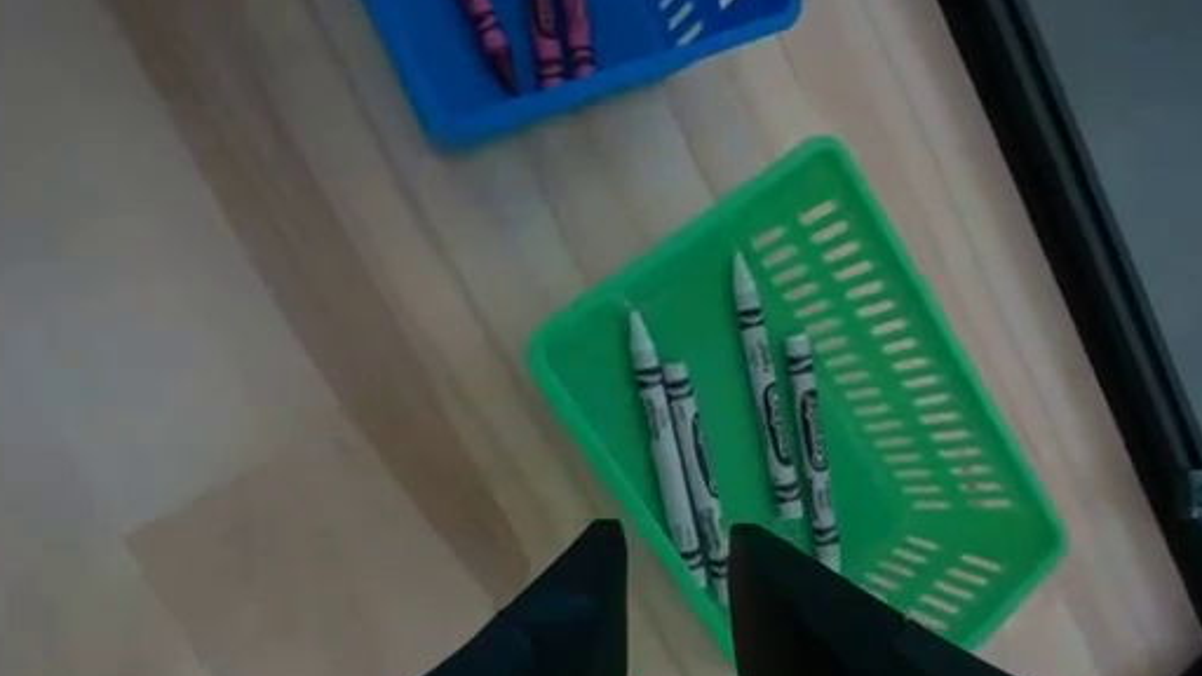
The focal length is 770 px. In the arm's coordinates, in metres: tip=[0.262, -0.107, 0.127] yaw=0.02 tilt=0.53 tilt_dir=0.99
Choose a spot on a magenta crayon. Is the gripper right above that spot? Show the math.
Magenta crayon: pixel (503, 62)
Spot straight below the gripper: (507, 510)
Error right in the image ≈ -0.006 m
Error up in the image ≈ 0.137 m
Image right, in the arm's axes = (cos(yaw), sin(yaw)) = (cos(0.02), sin(0.02)) = (1.000, 0.020)
Image up, in the arm's axes = (-sin(yaw), cos(yaw)) = (-0.020, 1.000)
Move = error right × image right + error up × image up = -0.006 × (1.000, 0.020) + 0.137 × (-0.020, 1.000) = (-0.009, 0.137) m
Target = tip + move = (0.262, -0.107) + (-0.009, 0.137) = (0.253, 0.030) m
Distance to move = √((-0.009)² + 0.137²) = 0.137 m
Lined up (within 0.02 m)? 0.137 ≥ 0.02, so no
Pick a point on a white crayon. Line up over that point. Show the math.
White crayon: pixel (750, 306)
Spot straight below the gripper: (507, 510)
Error right in the image ≈ 0.079 m
Error up in the image ≈ 0.068 m
Image right, in the arm's axes = (cos(yaw), sin(yaw)) = (cos(0.02), sin(0.02)) = (1.000, 0.020)
Image up, in the arm's axes = (-sin(yaw), cos(yaw)) = (-0.020, 1.000)
Move = error right × image right + error up × image up = 0.079 × (1.000, 0.020) + 0.068 × (-0.020, 1.000) = (0.078, 0.070) m
Target = tip + move = (0.262, -0.107) + (0.078, 0.070) = (0.340, -0.037) m
Distance to move = √(0.078² + 0.070²) = 0.105 m
Lined up before the move (within 0.02 m)? 0.105 ≥ 0.02, so no
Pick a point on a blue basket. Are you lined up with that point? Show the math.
Blue basket: pixel (660, 29)
Spot straight below the gripper: (507, 510)
Error right in the image ≈ 0.047 m
Error up in the image ≈ 0.159 m
Image right, in the arm's axes = (cos(yaw), sin(yaw)) = (cos(0.02), sin(0.02)) = (1.000, 0.020)
Image up, in the arm's axes = (-sin(yaw), cos(yaw)) = (-0.020, 1.000)
Move = error right × image right + error up × image up = 0.047 × (1.000, 0.020) + 0.159 × (-0.020, 1.000) = (0.044, 0.160) m
Target = tip + move = (0.262, -0.107) + (0.044, 0.160) = (0.306, 0.053) m
Distance to move = √(0.044² + 0.160²) = 0.166 m
Lined up (within 0.02 m)? 0.166 ≥ 0.02, so no
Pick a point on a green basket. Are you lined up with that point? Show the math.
Green basket: pixel (951, 533)
Spot straight below the gripper: (507, 510)
Error right in the image ≈ 0.152 m
Error up in the image ≈ -0.009 m
Image right, in the arm's axes = (cos(yaw), sin(yaw)) = (cos(0.02), sin(0.02)) = (1.000, 0.020)
Image up, in the arm's axes = (-sin(yaw), cos(yaw)) = (-0.020, 1.000)
Move = error right × image right + error up × image up = 0.152 × (1.000, 0.020) + (-0.009) × (-0.020, 1.000) = (0.152, -0.006) m
Target = tip + move = (0.262, -0.107) + (0.152, -0.006) = (0.414, -0.113) m
Distance to move = √(0.152² + (-0.006)²) = 0.152 m
Lined up (within 0.02 m)? 0.152 ≥ 0.02, so no
